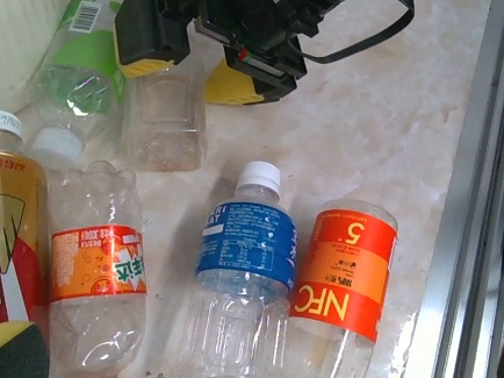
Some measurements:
Question: To widen the gap between the orange NFC bottle at <342, 282> and the blue-labelled bottle at <238, 311> by moving only the blue-labelled bottle at <238, 311>, should it be shoved right or left in the image?
Answer: Left.

Question: Which horizontal direction in the camera image points from the orange NFC bottle at <342, 282> toward the blue-labelled bottle at <238, 311>: left or right?
Answer: Left.

